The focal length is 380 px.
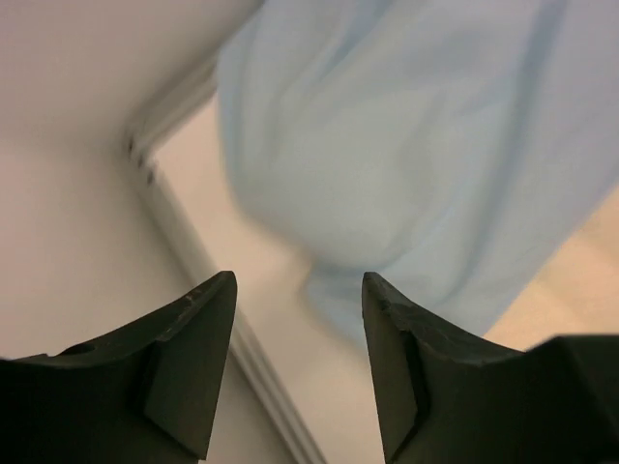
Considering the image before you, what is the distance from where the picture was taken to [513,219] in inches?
14.66

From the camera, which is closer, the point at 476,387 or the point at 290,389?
the point at 476,387

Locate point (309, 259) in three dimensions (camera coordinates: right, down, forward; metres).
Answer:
(-0.002, 0.026, 0.441)

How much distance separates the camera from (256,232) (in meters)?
0.463

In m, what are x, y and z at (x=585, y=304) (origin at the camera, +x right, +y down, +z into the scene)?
(0.266, 0.065, 0.363)

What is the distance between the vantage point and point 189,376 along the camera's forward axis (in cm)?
9.6

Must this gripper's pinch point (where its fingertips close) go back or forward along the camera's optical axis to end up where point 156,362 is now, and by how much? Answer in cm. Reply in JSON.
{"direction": "back", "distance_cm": 7.3}

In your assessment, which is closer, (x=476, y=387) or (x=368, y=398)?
(x=476, y=387)

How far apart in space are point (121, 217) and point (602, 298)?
0.550 metres

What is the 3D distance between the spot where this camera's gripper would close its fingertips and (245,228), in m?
0.329

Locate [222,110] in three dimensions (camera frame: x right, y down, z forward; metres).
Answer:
(-0.109, -0.155, 0.460)

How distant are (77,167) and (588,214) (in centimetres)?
57.6

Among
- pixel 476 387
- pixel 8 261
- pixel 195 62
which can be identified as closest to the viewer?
pixel 476 387

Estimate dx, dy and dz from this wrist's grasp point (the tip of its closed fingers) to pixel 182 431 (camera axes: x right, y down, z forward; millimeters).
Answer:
(-26, 31, -59)

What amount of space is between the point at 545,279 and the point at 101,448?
41.0cm

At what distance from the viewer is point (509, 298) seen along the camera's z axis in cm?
38.3

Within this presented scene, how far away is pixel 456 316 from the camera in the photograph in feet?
1.277

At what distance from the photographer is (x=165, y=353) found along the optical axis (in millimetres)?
81

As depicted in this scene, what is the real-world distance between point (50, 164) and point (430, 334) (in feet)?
1.646

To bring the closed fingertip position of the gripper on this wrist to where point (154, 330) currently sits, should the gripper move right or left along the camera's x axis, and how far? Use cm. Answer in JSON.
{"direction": "left", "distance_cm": 3.1}

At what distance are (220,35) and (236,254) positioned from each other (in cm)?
27.4

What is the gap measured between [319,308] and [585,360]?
1.355 ft

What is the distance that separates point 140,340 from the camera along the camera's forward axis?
3.15 inches

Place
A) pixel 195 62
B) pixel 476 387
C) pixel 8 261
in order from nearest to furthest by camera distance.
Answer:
pixel 476 387 → pixel 8 261 → pixel 195 62

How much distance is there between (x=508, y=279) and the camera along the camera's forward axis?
382 millimetres

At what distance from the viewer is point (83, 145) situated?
0.502 m
